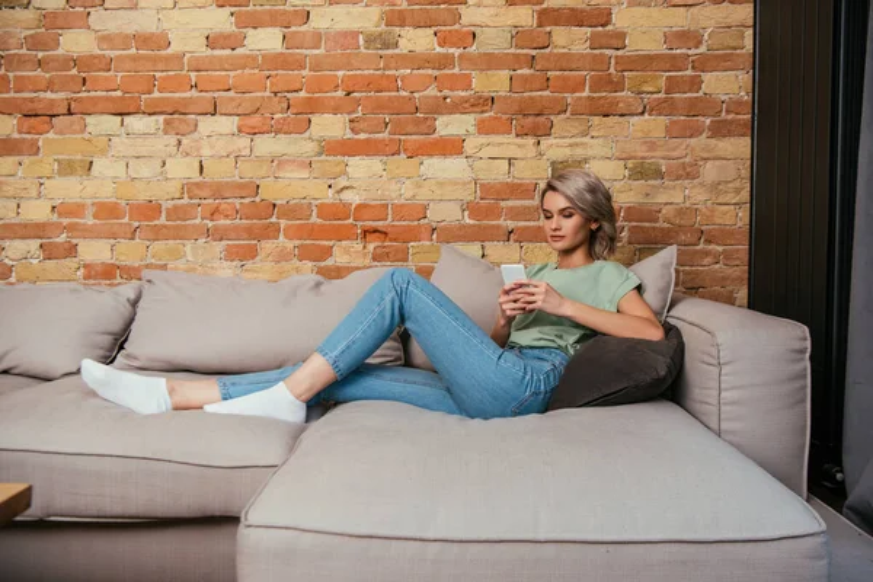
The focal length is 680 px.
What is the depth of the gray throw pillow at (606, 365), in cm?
163.3
